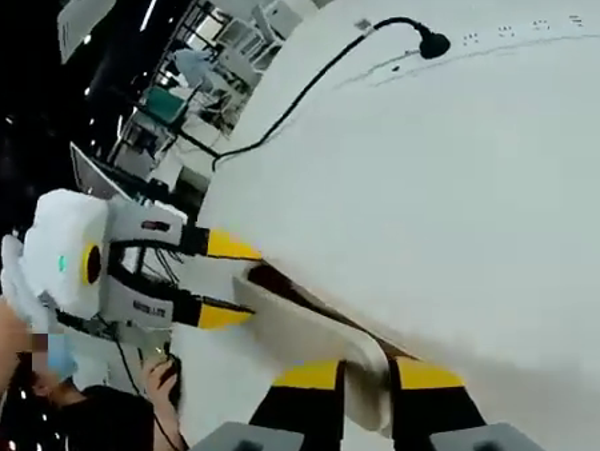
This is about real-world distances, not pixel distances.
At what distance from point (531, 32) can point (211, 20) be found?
21.946 ft

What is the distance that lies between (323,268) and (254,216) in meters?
0.17

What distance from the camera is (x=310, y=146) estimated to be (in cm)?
35.4

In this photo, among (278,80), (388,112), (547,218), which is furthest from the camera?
(278,80)

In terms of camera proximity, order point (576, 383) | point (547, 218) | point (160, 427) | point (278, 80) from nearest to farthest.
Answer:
point (576, 383), point (547, 218), point (160, 427), point (278, 80)

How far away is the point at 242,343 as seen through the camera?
313 mm

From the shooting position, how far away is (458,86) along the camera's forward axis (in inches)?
8.22

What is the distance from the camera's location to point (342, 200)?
0.27m

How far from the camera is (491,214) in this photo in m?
0.15

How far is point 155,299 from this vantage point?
198 millimetres

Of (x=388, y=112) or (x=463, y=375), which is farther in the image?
(x=388, y=112)

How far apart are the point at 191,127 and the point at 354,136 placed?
6.516 feet

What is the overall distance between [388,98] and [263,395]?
0.34 metres

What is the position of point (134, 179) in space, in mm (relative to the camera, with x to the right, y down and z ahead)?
(-461, -124, 667)

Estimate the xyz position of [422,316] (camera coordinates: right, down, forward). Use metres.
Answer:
(0.077, 0.060, 0.163)

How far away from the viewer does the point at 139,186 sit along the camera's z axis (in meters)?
0.67

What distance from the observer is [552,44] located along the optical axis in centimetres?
13.8

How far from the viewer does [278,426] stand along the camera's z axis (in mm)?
64

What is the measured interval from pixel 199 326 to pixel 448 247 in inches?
7.92

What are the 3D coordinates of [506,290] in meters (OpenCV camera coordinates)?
(0.116, 0.038, 0.126)

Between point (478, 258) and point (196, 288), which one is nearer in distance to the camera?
point (478, 258)

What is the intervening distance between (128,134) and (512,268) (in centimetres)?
539.0
